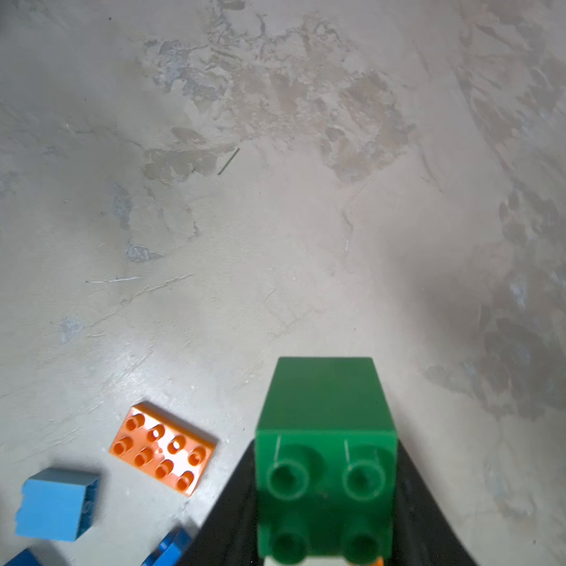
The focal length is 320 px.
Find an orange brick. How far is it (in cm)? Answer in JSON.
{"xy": [162, 456], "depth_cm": 21.9}
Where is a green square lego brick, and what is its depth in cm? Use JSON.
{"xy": [327, 441], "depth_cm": 7.7}
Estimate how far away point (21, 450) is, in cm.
22.5
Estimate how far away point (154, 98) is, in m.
0.266
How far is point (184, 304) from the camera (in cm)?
24.4
